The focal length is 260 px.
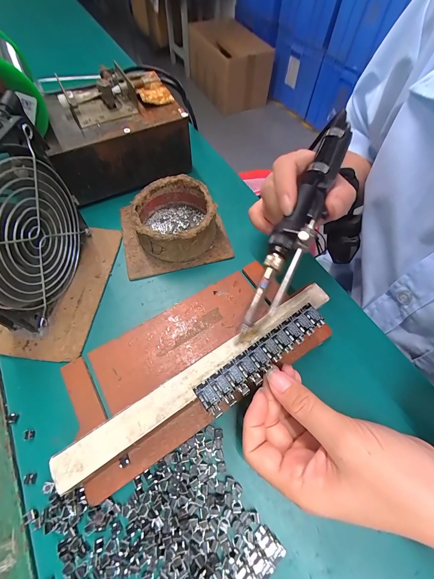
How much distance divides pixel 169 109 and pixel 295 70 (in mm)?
1969

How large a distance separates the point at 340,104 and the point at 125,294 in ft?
6.049

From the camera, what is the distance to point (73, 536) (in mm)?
164

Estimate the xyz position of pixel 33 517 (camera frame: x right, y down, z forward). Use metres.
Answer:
(-0.119, 0.148, 0.168)

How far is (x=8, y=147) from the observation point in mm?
171

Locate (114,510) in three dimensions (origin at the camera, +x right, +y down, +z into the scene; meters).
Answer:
(-0.067, 0.145, 0.170)

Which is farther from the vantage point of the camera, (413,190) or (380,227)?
(380,227)

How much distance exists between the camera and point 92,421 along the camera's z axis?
0.193m

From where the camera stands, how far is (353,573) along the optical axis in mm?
159

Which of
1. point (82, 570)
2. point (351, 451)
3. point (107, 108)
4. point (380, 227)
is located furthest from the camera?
point (107, 108)

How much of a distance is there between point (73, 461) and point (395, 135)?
13.21 inches

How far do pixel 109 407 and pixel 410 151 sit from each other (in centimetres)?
31.1

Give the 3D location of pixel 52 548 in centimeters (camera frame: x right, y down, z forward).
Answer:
(-10.2, 16.1, 16.1)

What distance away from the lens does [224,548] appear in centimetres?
16.1

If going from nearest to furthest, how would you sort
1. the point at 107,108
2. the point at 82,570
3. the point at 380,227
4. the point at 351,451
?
the point at 351,451 < the point at 82,570 < the point at 380,227 < the point at 107,108

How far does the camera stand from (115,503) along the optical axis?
0.564 ft

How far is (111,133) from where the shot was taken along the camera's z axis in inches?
10.27

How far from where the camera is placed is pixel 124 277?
0.261 meters

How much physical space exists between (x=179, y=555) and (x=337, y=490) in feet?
0.352

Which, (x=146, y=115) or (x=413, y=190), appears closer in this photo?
(x=413, y=190)

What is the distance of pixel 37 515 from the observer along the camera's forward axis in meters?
0.169

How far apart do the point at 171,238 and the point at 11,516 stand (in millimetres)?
225

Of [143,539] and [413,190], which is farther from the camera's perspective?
[413,190]
